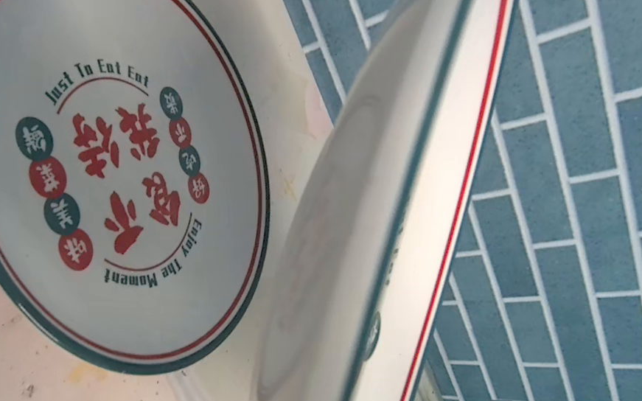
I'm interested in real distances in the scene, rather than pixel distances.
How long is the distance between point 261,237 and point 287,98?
14.2 cm

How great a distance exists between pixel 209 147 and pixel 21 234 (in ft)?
0.43

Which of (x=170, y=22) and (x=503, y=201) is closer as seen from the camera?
(x=170, y=22)

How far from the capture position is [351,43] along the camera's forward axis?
47.6cm

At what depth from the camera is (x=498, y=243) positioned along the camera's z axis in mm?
541

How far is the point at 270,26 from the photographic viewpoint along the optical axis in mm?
413

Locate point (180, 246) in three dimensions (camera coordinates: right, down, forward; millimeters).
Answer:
(-81, 25, 270)

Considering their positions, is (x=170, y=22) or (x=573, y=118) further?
(x=573, y=118)

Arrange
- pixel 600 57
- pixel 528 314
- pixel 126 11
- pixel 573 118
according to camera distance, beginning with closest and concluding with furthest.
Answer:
pixel 126 11
pixel 600 57
pixel 573 118
pixel 528 314

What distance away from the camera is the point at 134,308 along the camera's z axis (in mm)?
230

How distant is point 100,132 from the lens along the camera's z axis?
0.23 metres

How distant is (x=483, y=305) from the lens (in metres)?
0.59

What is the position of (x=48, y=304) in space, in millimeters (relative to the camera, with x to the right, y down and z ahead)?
(-109, 39, 180)

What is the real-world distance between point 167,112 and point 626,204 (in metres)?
0.41

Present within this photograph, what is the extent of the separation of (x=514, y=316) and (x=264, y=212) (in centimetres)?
37.1

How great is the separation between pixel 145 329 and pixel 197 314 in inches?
1.51

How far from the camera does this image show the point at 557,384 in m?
0.61

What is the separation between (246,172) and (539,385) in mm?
476

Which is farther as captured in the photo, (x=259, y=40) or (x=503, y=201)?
(x=503, y=201)

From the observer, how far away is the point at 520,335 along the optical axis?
595 millimetres

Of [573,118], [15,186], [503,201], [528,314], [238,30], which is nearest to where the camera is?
[15,186]

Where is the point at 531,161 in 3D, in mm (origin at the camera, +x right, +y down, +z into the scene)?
(183, -32, 487)

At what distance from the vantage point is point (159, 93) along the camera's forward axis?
26.8 cm
